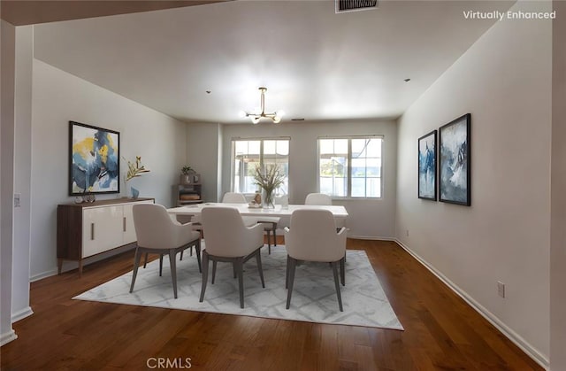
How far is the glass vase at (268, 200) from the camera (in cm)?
337.7
